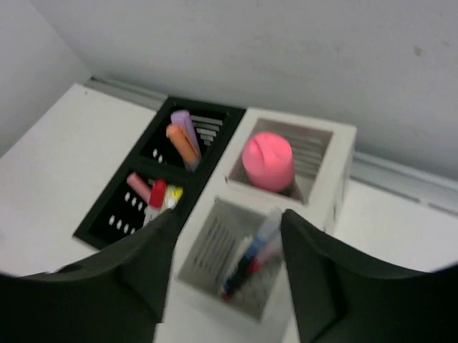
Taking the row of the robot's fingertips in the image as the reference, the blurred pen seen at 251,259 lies below it.
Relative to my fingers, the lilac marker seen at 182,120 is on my left.
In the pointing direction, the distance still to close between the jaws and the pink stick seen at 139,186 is 103 mm.
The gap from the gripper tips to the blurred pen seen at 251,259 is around 108 mm.
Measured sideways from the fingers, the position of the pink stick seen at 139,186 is 94 mm to the left.
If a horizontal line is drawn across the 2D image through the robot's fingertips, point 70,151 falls above it.
